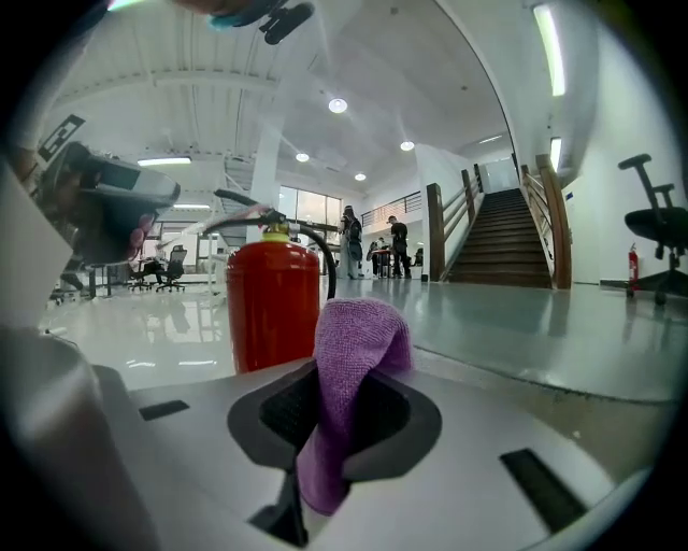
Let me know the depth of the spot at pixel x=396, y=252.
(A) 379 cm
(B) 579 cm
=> (A)
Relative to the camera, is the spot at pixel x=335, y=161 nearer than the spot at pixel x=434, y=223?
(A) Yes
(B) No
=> (B)
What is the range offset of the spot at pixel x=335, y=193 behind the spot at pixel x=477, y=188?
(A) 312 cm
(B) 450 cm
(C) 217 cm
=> (B)
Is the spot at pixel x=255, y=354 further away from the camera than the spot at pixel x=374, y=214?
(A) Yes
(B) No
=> (B)
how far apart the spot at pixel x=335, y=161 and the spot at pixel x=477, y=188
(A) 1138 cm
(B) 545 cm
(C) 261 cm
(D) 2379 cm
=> (B)
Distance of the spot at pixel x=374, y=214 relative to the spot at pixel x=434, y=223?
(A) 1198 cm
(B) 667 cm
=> (B)
